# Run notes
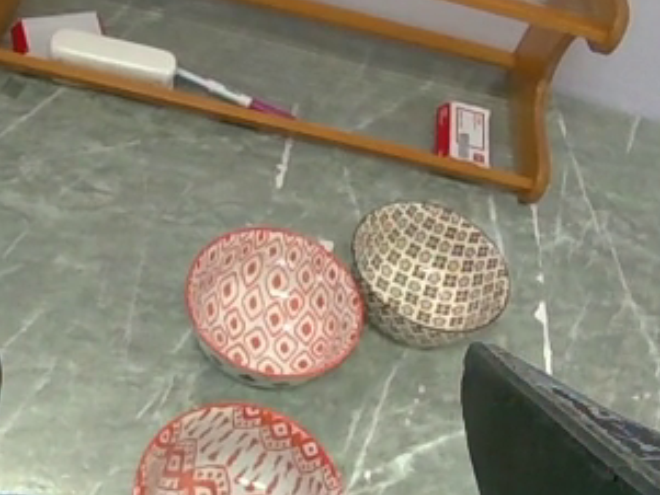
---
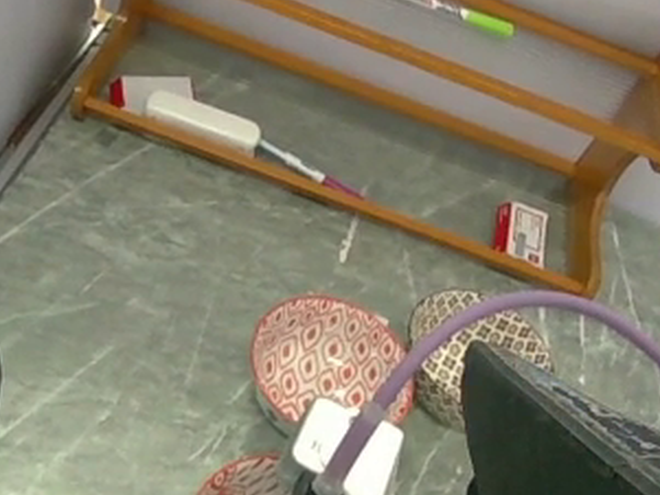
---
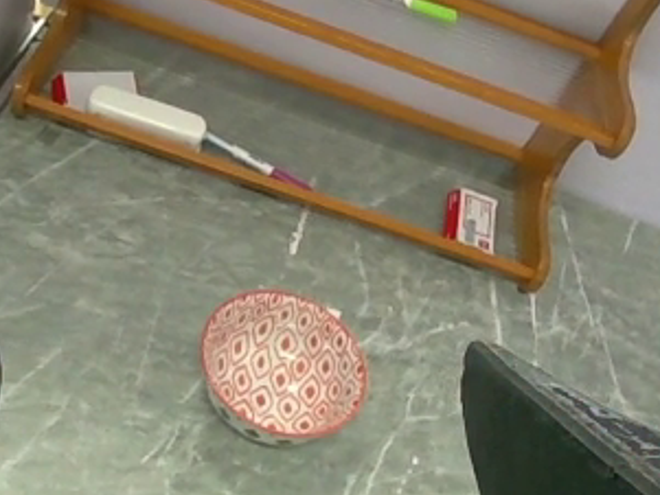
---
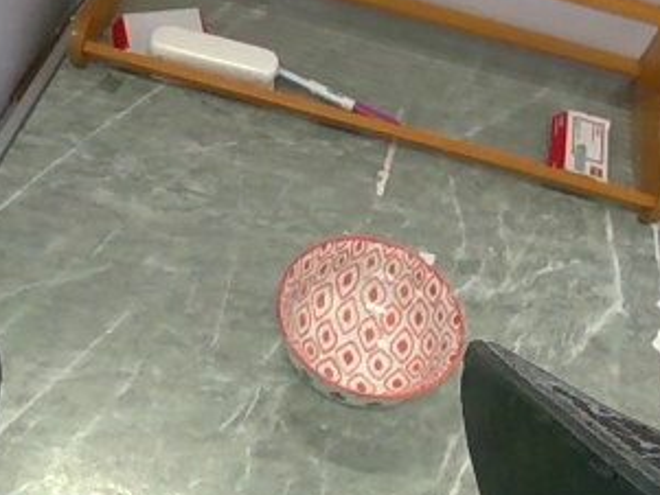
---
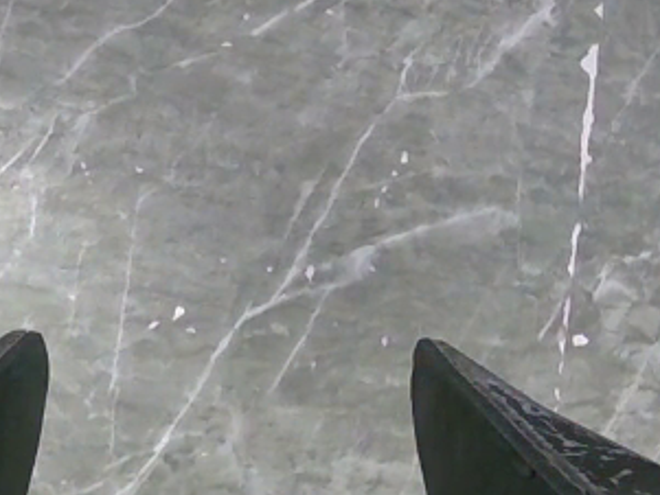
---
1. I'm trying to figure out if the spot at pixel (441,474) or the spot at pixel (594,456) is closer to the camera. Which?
The spot at pixel (594,456)
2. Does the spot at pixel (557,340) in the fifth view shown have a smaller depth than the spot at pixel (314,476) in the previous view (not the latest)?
Yep
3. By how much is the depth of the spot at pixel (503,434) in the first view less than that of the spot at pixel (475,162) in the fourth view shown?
59.1 cm
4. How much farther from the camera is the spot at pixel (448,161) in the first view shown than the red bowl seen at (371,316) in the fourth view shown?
15.6 cm
